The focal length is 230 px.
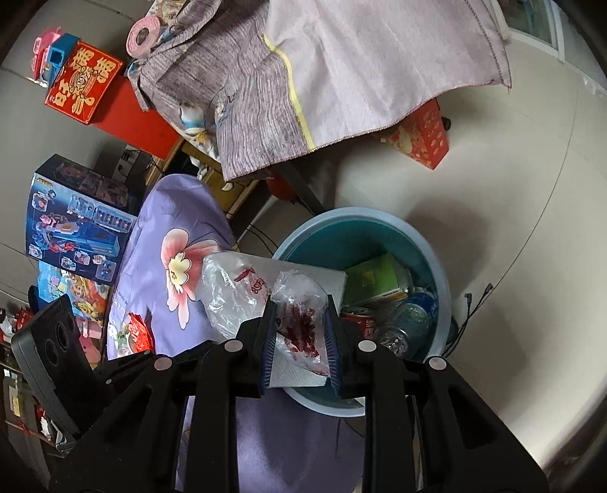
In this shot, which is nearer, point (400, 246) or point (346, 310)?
point (400, 246)

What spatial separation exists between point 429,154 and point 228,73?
610 millimetres

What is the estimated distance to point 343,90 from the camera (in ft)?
1.104

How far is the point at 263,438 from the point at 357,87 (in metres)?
0.500

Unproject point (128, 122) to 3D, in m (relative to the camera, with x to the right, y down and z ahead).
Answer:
(-0.592, -0.419, 0.559)

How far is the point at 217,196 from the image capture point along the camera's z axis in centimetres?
89.0

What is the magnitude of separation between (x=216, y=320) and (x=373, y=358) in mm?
102

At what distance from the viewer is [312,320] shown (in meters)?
0.109

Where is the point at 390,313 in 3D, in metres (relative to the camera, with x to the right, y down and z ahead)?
(0.133, 0.101, 0.314)

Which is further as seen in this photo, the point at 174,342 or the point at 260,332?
the point at 174,342

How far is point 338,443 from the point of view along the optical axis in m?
0.206

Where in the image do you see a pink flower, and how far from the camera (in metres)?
[182, 266], 0.313 metres

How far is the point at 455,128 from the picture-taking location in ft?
1.953

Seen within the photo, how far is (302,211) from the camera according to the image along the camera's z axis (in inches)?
35.86

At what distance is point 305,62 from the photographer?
1.066 feet

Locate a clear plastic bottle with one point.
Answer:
(406,322)

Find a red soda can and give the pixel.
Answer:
(360, 322)

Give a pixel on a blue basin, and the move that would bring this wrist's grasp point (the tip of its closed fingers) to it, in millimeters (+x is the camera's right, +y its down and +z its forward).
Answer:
(436, 266), offset (123, -17, 56)

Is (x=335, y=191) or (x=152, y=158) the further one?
(x=152, y=158)

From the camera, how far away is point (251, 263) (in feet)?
0.465

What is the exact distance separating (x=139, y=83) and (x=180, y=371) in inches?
29.99

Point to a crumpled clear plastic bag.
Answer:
[304,319]

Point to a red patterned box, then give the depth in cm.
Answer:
(425, 140), 52.2 cm
